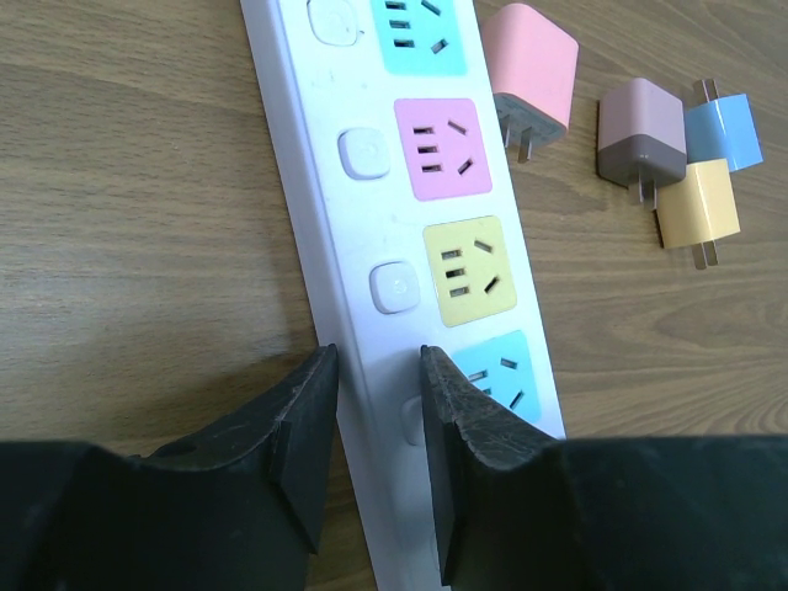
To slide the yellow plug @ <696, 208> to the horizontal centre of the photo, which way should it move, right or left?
Left
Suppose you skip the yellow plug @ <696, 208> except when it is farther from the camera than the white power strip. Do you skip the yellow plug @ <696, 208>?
No
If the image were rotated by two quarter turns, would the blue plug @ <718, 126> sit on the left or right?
Left
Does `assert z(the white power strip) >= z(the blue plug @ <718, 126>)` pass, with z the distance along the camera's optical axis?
No
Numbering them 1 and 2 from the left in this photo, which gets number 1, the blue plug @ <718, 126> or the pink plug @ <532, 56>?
The pink plug
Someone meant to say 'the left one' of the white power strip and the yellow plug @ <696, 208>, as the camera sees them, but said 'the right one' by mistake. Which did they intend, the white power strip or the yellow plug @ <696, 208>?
The white power strip
